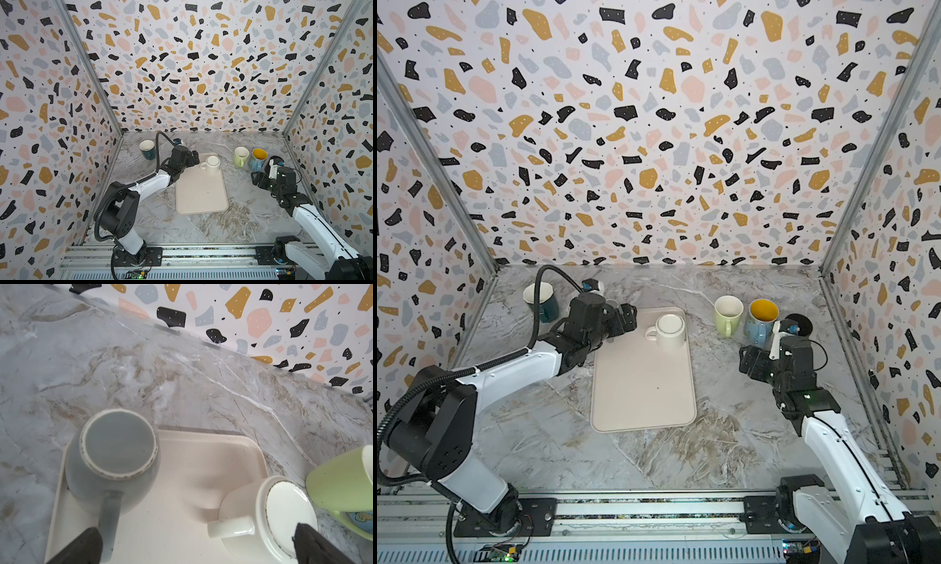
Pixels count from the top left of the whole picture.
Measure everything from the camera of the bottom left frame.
Query: Where do I need to move, side to side and up and down, to be pointing at the grey mug at (117, 461)?
Result: 2.2 in left; 0.3 in up
Query: Are you pointing at the white mug at (270, 515) closely enough that the miss is under 2 in?
Result: No
Query: Along the direction of approach, how far does the white mug at (270, 515) lie ahead of the tips?
Result: 2.7 in
